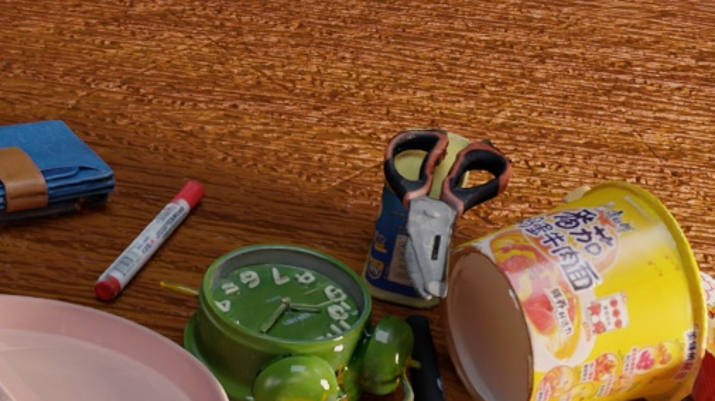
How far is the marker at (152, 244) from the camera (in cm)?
86.7
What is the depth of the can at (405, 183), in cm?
87.5
